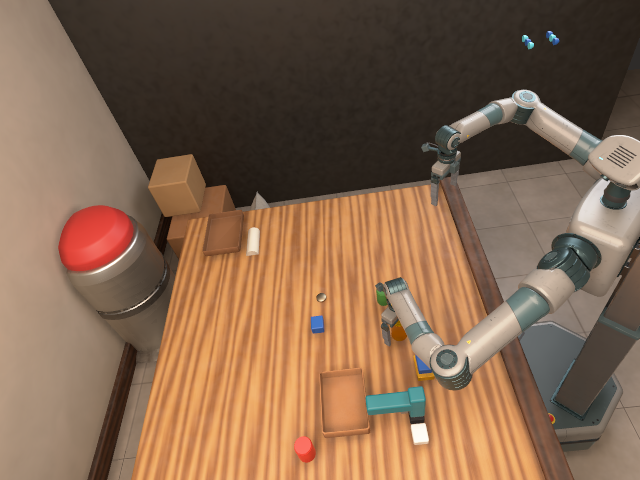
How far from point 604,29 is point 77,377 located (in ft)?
11.447

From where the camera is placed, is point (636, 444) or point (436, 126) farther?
point (436, 126)

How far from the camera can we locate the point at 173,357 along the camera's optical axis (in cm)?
182.6

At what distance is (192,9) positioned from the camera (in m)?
2.451

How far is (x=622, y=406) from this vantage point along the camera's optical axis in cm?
215.1

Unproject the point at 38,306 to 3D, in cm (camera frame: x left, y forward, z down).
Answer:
(126.5, 200.7, 29.9)

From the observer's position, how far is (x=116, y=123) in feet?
9.628

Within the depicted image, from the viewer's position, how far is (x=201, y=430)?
1604mm

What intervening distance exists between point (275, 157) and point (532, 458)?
242.6 cm

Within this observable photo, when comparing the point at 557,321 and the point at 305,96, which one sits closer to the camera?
the point at 557,321

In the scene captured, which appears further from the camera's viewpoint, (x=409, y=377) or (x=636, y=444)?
(x=636, y=444)

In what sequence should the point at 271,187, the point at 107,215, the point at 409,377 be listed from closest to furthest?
the point at 409,377 < the point at 107,215 < the point at 271,187

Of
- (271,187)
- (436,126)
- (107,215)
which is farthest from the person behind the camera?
(271,187)

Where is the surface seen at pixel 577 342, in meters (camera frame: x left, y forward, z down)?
(-1.227, 2.127, 0.488)

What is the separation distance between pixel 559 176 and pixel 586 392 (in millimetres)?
1943

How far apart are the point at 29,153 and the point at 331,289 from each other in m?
1.543

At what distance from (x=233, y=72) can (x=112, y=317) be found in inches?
62.78

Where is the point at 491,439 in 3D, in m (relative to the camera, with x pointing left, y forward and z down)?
(-0.553, 1.441, 0.644)

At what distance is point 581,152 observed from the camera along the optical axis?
1.527 meters

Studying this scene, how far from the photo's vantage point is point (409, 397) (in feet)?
4.524

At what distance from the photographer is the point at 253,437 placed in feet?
5.117

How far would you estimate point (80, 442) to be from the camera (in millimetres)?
2161

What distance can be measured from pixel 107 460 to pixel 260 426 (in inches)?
48.68
